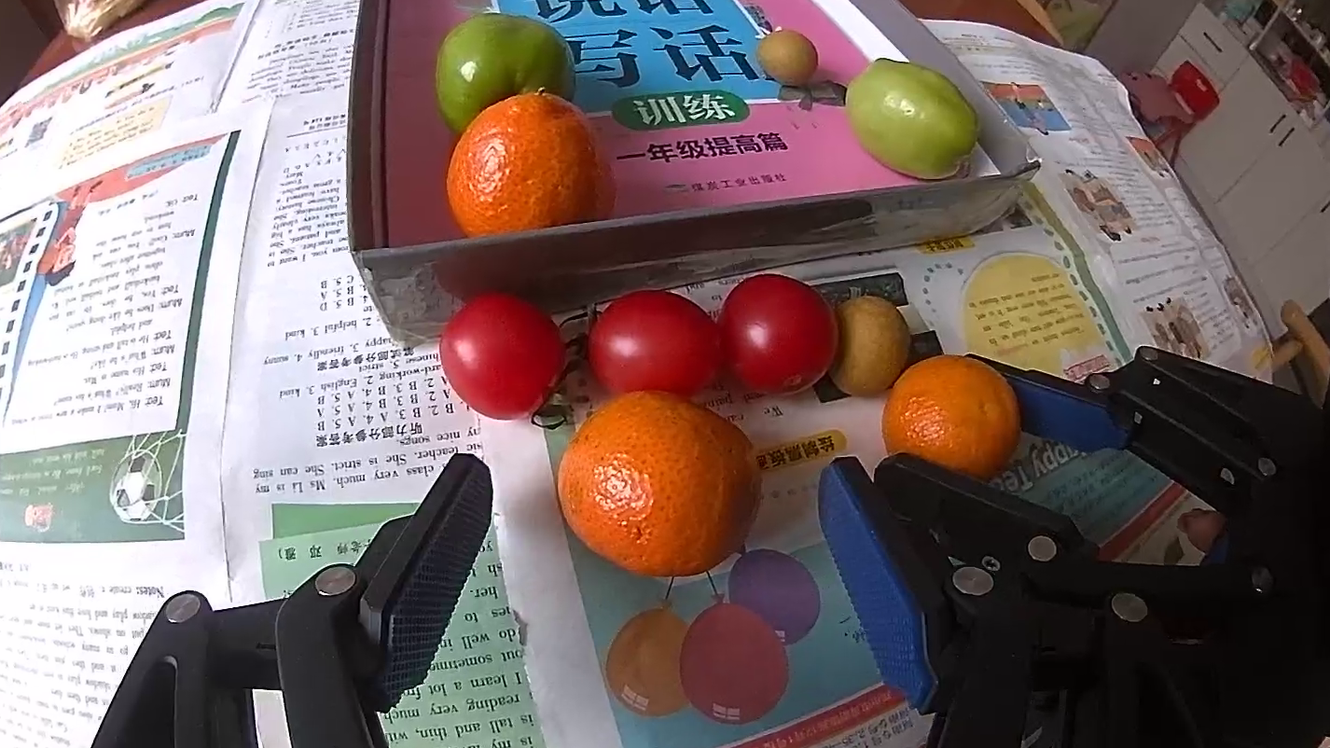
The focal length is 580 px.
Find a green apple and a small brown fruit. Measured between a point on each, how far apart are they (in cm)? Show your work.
Green apple: pixel (503, 68), depth ≈ 14.3 cm
Small brown fruit: pixel (871, 343), depth ≈ 14.5 cm
Offset in the image plane ≈ 12.4 cm
Depth offset = 14.5 - 14.3 = 0.2 cm
Total distance = sqrt(offset in the image plane^2 + depth offset^2) = sqrt(12.4^2 + 0.2^2) = 12.4 cm
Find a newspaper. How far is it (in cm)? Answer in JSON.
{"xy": [207, 329], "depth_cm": 13.5}
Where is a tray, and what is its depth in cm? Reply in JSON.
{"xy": [673, 259], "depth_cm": 14.9}
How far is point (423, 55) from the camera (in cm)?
19.6
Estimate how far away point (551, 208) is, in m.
0.13
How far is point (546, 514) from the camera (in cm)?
12.9
